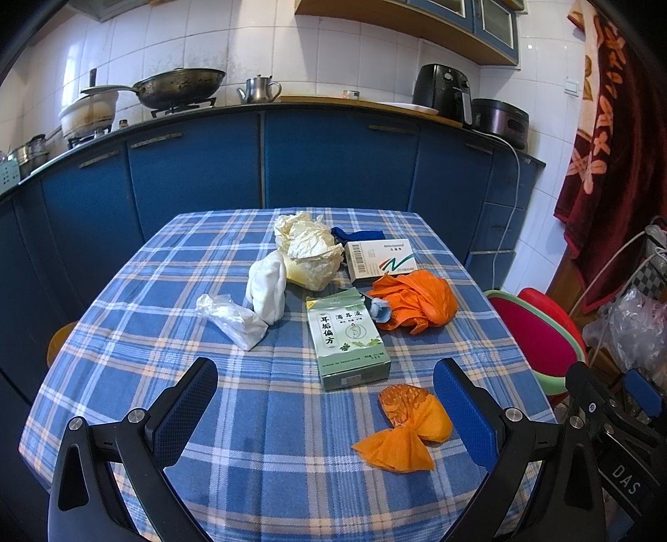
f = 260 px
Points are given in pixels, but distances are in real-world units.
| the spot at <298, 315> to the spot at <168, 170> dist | 23 in |
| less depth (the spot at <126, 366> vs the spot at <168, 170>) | the spot at <126, 366> |
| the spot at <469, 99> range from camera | 28 in |
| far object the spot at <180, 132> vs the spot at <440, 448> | the spot at <180, 132> |
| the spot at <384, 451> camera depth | 6 in |
